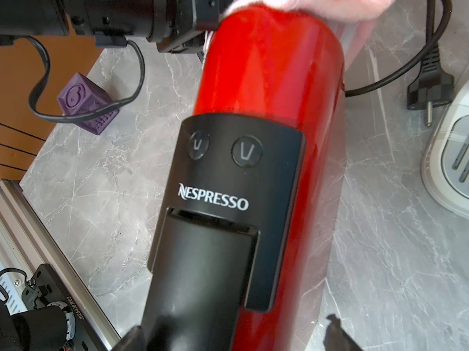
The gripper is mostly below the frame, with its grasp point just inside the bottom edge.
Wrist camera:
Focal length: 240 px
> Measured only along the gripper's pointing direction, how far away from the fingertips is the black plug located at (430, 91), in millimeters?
~192 millimeters.
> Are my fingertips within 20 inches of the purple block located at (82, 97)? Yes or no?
Yes.
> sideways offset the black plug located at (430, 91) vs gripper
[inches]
Right by 7.3 inches.
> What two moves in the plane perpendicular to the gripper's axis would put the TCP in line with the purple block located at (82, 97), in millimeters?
Left by 236 millimeters / up by 55 millimeters.
